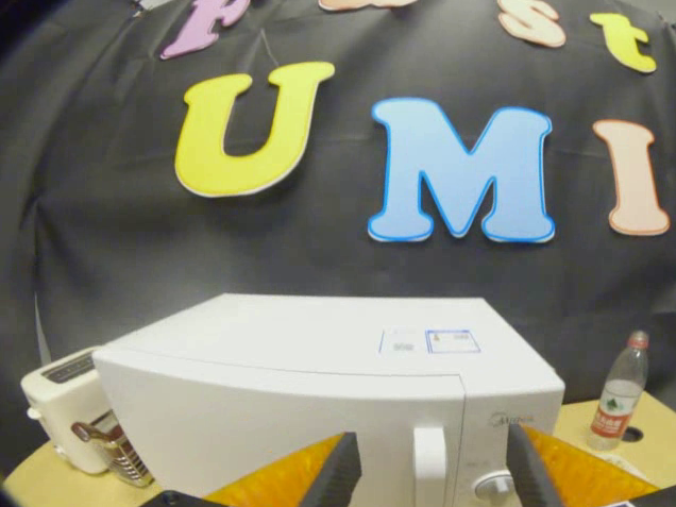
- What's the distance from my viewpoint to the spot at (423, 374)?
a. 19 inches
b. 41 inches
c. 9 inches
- c
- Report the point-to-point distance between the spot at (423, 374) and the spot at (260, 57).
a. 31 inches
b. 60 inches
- a
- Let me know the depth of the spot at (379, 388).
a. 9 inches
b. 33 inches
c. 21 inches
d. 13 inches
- a
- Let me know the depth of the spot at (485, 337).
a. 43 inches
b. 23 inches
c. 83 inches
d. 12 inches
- d
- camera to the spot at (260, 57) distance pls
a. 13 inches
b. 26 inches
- b
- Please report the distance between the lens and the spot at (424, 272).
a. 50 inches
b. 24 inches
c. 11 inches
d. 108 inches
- b
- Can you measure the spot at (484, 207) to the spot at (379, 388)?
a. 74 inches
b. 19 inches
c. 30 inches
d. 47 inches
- b
